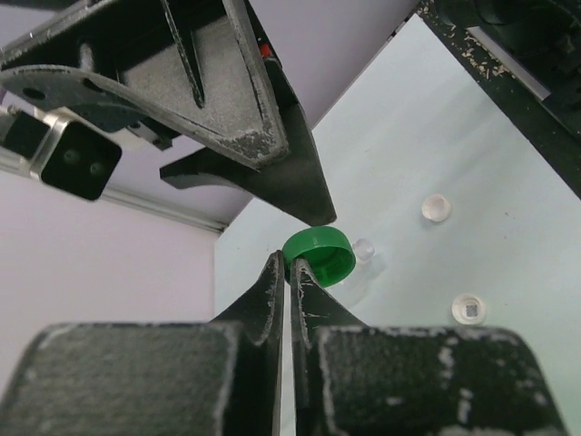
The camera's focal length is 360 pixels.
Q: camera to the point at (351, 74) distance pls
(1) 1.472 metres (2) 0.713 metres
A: 2
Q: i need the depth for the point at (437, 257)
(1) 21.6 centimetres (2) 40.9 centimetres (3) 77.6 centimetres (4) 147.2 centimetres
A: 2
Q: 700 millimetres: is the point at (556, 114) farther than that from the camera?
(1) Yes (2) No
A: 2
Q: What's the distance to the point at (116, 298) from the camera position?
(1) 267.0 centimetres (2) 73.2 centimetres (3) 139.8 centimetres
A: 2
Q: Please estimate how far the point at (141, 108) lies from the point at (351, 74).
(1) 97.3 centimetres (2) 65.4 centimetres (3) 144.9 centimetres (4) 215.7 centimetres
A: 2
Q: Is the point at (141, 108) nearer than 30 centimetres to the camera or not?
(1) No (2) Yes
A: 2
